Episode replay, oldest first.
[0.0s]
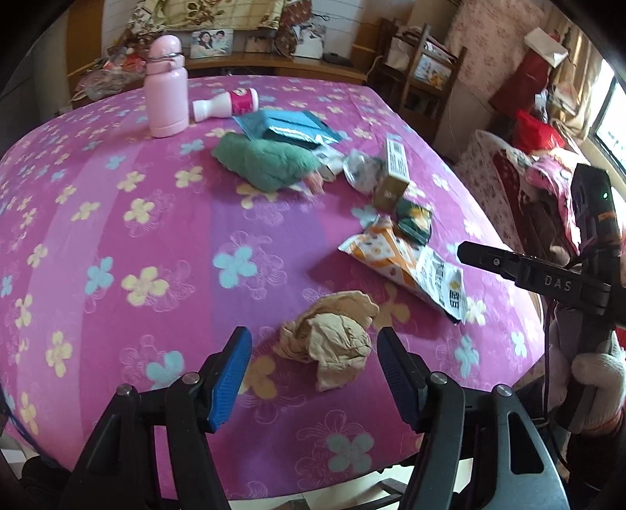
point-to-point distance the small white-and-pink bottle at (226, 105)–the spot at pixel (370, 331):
383 mm.
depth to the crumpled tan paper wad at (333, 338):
134 mm.
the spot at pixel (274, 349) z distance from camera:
155 mm.
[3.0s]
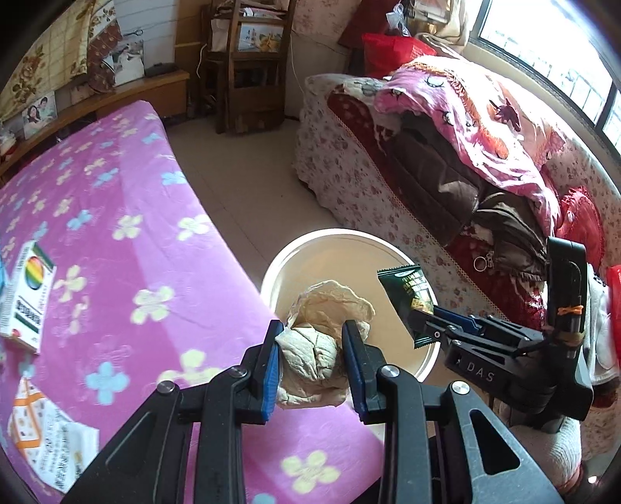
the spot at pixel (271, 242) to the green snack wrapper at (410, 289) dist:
627 mm.
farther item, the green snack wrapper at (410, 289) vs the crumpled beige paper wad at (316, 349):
The green snack wrapper.
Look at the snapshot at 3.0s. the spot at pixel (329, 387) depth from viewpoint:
100 mm.
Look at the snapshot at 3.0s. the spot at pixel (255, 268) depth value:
723 mm.
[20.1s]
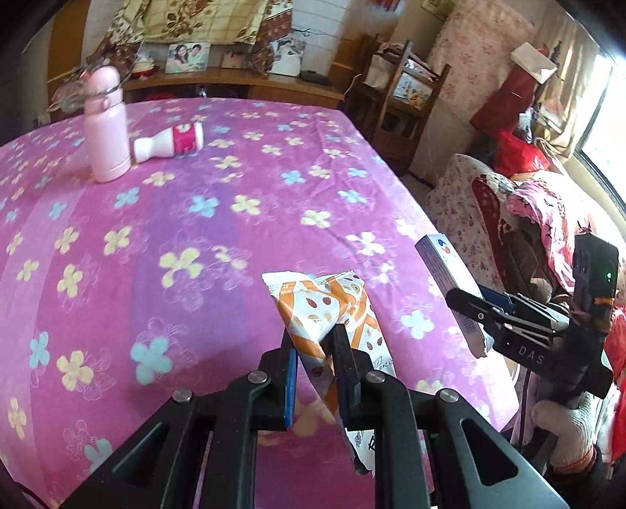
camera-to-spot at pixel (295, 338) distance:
100 mm.
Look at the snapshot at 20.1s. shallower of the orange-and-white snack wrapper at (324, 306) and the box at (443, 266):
The orange-and-white snack wrapper.
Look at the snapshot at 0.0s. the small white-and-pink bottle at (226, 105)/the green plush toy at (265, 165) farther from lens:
The small white-and-pink bottle.
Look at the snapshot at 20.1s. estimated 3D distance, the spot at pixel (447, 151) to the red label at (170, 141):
1721 mm.
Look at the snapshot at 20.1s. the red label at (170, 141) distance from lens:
285 mm.
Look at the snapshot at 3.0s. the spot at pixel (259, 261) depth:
740 mm.
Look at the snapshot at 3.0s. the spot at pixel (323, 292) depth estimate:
127 mm.
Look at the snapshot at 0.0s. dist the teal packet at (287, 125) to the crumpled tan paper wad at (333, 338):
238 mm.
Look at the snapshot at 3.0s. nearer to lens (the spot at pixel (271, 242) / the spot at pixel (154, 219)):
The spot at pixel (154, 219).
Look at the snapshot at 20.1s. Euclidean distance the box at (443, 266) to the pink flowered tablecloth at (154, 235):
285 mm.
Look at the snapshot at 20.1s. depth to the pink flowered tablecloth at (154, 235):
218 mm.
